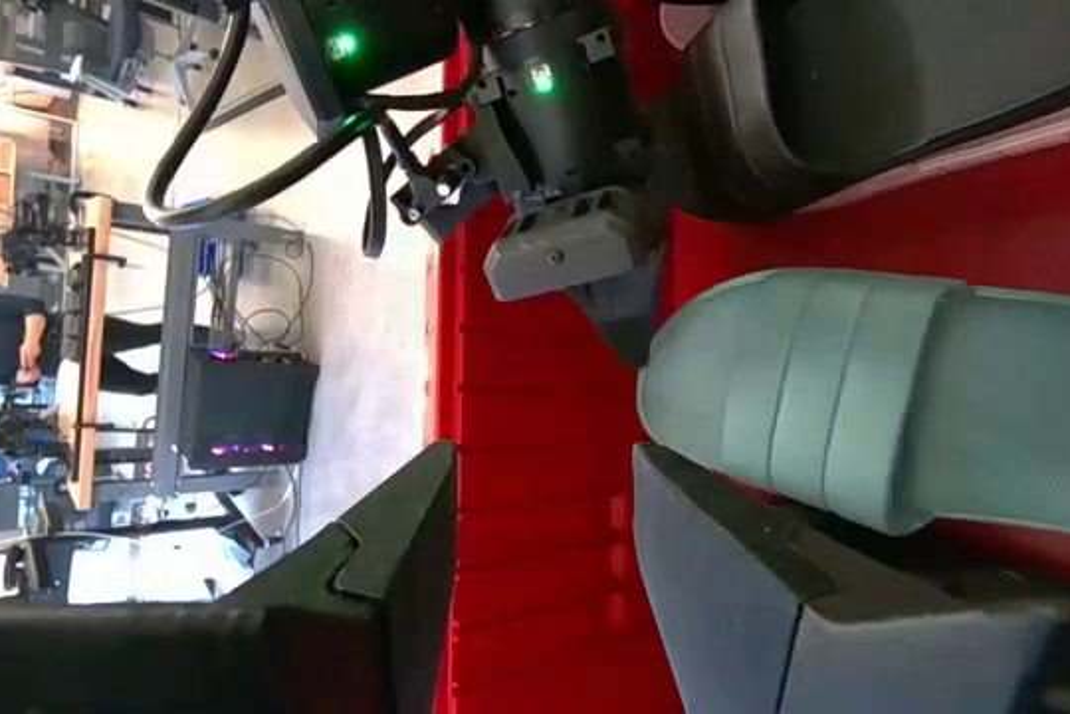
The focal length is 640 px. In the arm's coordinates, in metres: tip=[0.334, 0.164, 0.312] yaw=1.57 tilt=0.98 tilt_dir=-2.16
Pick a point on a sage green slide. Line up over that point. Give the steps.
Sage green slide: at (916, 405)
Spot straight below the gripper: (949, 458)
Gap right in the picture ≈ -0.006 m
Gap up in the picture ≈ 0.019 m
Picture right, in the arm's axes = (cos(yaw), sin(yaw)) = (cos(1.57), sin(1.57)) = (0.001, 1.000)
Picture up, in the arm's axes = (-sin(yaw), cos(yaw)) = (-1.000, 0.001)
Move = gap right * picture right + gap up * picture up = -0.006 * (0.001, 1.000) + 0.019 * (-1.000, 0.001) = (-0.019, -0.006) m
Target = tip + move = (0.334, 0.164) + (-0.019, -0.006) = (0.315, 0.158) m
Length of the move = sqrt((-0.019)^2 + (-0.006)^2) = 0.01992 m
Lined up before moving (within 0.02 m)? 0.01992 < 0.02, so yes
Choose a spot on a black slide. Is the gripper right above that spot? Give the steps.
Black slide: at (833, 88)
Spot straight below the gripper: (949, 458)
Gap right in the picture ≈ -0.037 m
Gap up in the picture ≈ 0.170 m
Picture right, in the arm's axes = (cos(yaw), sin(yaw)) = (cos(1.57), sin(1.57)) = (0.001, 1.000)
Picture up, in the arm's axes = (-sin(yaw), cos(yaw)) = (-1.000, 0.001)
Move = gap right * picture right + gap up * picture up = -0.037 * (0.001, 1.000) + 0.170 * (-1.000, 0.001) = (-0.170, -0.037) m
Target = tip + move = (0.334, 0.164) + (-0.170, -0.037) = (0.164, 0.127) m
Length of the move = sqrt((-0.170)^2 + (-0.037)^2) = 0.174 m
Lined up (within 0.02 m)? 0.174 >= 0.02, so no
